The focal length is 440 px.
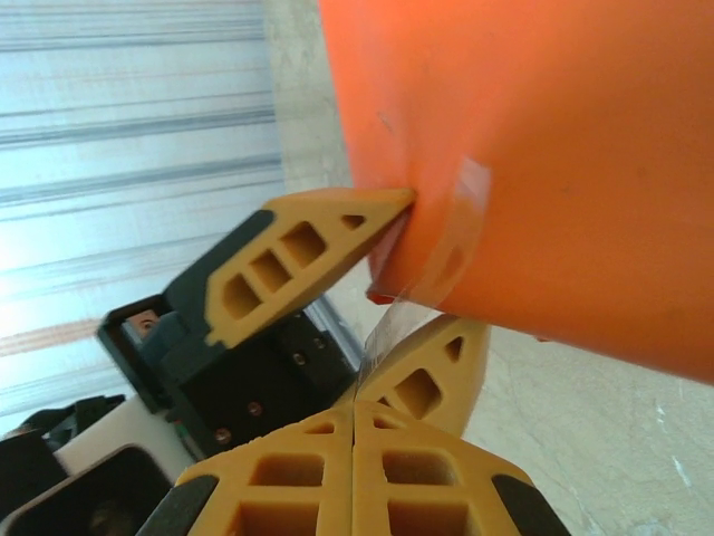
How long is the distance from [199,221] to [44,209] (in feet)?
0.689

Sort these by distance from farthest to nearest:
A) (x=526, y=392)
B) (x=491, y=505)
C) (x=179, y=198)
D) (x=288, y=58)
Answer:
(x=179, y=198)
(x=288, y=58)
(x=526, y=392)
(x=491, y=505)

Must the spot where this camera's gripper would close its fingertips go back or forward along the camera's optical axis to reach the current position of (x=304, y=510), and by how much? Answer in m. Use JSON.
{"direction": "back", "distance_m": 0.034}

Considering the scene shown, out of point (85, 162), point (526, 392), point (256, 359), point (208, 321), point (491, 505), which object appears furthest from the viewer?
point (85, 162)

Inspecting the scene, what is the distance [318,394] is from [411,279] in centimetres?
6.4

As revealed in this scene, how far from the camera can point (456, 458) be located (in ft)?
0.225

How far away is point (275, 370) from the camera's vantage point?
0.513ft

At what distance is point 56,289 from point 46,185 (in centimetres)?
16.1

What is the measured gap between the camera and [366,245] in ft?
0.398

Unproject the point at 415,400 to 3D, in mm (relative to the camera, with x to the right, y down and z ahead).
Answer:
(16, 35, 115)

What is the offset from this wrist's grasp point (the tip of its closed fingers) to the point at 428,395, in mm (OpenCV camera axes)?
(19, 1, 22)

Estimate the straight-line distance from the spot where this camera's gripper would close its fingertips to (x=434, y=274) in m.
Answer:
0.040

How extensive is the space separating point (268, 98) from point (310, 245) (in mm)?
609

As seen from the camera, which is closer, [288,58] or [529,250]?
[529,250]

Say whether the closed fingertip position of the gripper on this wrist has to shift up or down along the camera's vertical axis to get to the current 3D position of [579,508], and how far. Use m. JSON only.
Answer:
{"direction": "down", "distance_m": 0.072}

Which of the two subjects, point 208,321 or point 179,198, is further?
point 179,198

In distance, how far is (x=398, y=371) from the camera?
4.44 inches

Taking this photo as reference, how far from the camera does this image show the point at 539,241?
0.072 metres

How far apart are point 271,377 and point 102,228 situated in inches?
24.41

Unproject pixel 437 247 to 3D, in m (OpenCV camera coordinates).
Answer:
(0.020, -0.004, 0.108)

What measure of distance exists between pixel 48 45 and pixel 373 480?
0.698 meters

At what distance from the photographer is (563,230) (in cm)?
6.7

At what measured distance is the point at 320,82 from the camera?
408mm

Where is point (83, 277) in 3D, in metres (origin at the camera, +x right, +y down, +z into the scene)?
(-0.419, 0.019, 0.674)

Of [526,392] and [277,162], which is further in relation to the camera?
[277,162]

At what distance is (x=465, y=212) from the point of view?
0.092 m

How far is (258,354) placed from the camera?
0.509 feet
